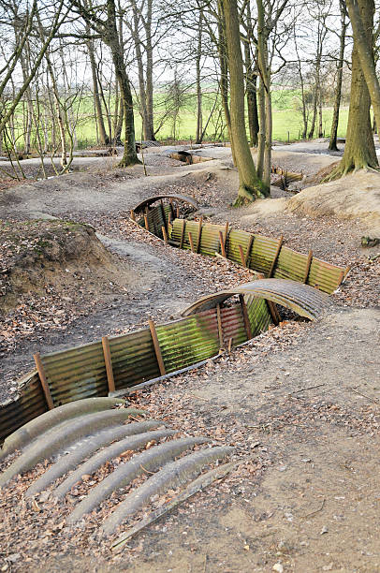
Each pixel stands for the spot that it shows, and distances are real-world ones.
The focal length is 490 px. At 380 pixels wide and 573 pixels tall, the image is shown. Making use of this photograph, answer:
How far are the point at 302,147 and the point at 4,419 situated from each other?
37418 mm

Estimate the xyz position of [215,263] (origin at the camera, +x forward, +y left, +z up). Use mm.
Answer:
(14656, -765, 681)

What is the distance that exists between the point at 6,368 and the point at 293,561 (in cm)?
623

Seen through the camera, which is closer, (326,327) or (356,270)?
(326,327)

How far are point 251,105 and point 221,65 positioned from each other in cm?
317

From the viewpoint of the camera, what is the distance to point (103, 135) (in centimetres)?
4212

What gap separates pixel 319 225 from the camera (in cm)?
1625

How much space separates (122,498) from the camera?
4.71 metres

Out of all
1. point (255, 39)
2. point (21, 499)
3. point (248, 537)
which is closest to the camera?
point (248, 537)

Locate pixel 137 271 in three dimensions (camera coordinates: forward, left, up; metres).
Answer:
(13.70, 1.47, 0.43)

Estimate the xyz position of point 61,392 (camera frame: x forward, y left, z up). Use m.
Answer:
(7.39, 1.93, -1.59)

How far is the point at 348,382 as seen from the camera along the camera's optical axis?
6.91 metres

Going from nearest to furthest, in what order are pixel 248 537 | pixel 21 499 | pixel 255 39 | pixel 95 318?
1. pixel 248 537
2. pixel 21 499
3. pixel 95 318
4. pixel 255 39

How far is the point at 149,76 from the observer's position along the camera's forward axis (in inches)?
1619

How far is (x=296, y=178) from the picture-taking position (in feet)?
88.6

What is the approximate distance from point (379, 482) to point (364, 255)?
386 inches

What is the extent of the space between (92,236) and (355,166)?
10.5 m

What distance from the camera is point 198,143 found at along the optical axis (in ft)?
150

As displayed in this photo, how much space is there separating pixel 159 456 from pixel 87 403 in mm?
1667

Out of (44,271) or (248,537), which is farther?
(44,271)

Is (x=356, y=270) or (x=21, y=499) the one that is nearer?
(x=21, y=499)

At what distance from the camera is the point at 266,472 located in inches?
196

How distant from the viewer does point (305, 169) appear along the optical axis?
93.5ft
